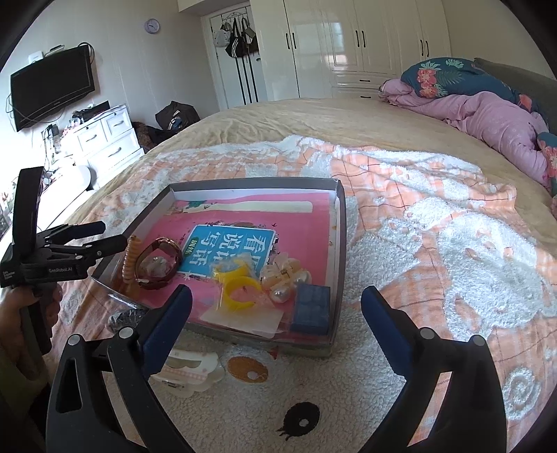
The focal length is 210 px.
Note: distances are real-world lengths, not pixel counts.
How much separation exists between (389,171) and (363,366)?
0.316 metres

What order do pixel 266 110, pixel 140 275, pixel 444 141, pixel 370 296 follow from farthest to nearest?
1. pixel 266 110
2. pixel 444 141
3. pixel 140 275
4. pixel 370 296

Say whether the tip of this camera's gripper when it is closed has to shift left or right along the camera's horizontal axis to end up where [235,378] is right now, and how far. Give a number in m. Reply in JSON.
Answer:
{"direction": "left", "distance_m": 0.035}

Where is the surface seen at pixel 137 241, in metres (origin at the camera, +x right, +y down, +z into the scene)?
(-0.169, 0.015, 0.221)

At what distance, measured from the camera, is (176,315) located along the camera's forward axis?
8.6cm

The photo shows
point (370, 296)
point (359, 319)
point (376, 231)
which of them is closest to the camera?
point (370, 296)

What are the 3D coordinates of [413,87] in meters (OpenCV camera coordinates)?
(0.775, -0.802, 0.827)

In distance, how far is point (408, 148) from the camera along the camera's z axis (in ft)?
1.539

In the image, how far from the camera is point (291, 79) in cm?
209.1

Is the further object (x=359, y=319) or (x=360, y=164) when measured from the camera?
(x=360, y=164)

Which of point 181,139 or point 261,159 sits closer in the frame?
point 261,159

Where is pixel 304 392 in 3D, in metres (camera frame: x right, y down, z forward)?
(0.022, 0.127, 0.130)

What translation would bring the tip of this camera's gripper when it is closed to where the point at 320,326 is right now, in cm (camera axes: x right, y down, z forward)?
(3.3, 3.8, 2.0)

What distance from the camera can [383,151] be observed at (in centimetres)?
42.7

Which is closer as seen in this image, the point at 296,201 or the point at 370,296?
the point at 370,296

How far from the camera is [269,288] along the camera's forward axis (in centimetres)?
19.4

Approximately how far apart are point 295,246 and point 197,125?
1.121 meters

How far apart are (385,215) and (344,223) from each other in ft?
0.288

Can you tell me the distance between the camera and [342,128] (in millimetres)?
643

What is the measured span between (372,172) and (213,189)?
275 mm

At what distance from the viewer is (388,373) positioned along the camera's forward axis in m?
0.121

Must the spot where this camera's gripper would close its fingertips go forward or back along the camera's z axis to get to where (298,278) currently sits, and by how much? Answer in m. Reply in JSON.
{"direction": "forward", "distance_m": 0.061}

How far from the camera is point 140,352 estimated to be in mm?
57

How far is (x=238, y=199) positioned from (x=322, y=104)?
1115 mm

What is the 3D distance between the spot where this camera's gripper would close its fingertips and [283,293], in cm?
6.0

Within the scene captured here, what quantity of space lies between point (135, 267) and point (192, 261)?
0.076 metres

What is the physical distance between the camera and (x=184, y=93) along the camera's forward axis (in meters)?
2.172
